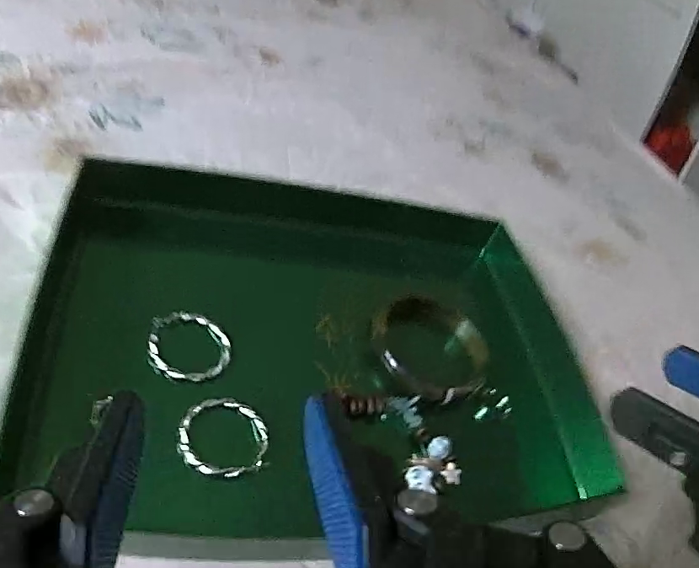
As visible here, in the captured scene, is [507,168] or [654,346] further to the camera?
[507,168]

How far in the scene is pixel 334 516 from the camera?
0.088 meters

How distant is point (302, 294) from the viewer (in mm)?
297

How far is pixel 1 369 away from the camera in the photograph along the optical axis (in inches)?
7.58

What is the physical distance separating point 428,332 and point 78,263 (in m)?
0.205

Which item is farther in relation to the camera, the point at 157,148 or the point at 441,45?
the point at 441,45

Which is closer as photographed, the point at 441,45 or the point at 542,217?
the point at 542,217

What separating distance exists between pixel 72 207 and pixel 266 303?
0.393 feet

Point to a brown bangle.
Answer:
(431,345)

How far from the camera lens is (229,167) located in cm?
36.5

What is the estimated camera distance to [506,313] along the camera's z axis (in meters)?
0.355

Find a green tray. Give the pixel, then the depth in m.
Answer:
(284, 198), 0.324 m

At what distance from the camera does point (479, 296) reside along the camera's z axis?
0.357 metres

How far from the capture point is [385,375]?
10.85 inches

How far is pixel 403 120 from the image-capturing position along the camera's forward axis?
0.533 m

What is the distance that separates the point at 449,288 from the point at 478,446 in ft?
0.390

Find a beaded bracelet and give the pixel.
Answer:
[431,459]

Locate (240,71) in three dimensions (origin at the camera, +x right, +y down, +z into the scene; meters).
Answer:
(-0.108, -0.225, 0.505)

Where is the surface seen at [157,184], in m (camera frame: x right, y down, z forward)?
(-0.115, -0.061, 0.294)

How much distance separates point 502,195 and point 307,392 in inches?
12.36
